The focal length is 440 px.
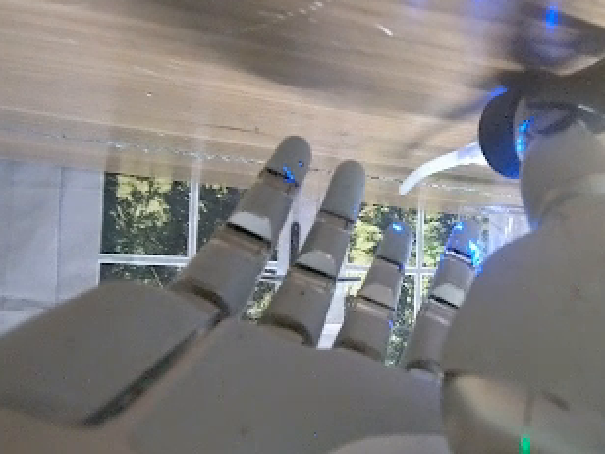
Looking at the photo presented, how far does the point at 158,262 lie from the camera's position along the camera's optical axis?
683mm

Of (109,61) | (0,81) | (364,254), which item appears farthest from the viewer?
(364,254)

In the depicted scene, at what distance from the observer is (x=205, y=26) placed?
6.10 inches

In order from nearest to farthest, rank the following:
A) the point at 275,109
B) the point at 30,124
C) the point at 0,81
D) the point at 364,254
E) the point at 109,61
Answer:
the point at 109,61 → the point at 275,109 → the point at 0,81 → the point at 30,124 → the point at 364,254

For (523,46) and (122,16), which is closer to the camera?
(523,46)

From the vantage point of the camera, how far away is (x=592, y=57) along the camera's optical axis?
11.5cm

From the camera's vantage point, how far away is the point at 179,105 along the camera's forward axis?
10.21 inches

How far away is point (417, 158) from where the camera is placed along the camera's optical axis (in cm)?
29.4

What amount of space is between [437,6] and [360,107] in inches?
3.70

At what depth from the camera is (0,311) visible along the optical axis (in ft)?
2.277

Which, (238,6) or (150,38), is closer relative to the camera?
(238,6)

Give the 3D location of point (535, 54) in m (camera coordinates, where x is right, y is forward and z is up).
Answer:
(0.070, 0.122, 0.049)

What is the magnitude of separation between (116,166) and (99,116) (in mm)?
274

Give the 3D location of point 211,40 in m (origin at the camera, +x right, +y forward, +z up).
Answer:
(-0.028, 0.165, 0.058)

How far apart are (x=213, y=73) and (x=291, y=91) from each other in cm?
3.1

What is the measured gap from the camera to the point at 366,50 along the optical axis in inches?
5.78

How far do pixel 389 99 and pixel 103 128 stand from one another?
9.68 inches

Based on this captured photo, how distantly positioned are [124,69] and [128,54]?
0.023 metres

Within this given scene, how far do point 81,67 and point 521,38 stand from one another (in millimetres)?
188

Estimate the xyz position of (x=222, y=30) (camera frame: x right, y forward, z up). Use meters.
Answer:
(-0.023, 0.155, 0.058)

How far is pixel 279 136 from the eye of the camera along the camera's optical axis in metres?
0.298

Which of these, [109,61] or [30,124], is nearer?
[109,61]

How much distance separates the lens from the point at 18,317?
0.692 metres
